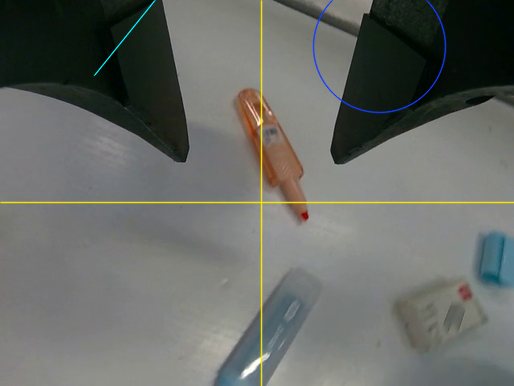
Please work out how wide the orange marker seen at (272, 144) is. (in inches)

I'd put it at 1.1 inches.

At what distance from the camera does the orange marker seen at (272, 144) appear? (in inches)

Estimated at 9.1 inches.

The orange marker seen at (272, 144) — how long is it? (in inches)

Maybe 4.4 inches.

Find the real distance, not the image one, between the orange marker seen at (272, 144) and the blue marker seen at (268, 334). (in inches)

Approximately 5.0 inches.

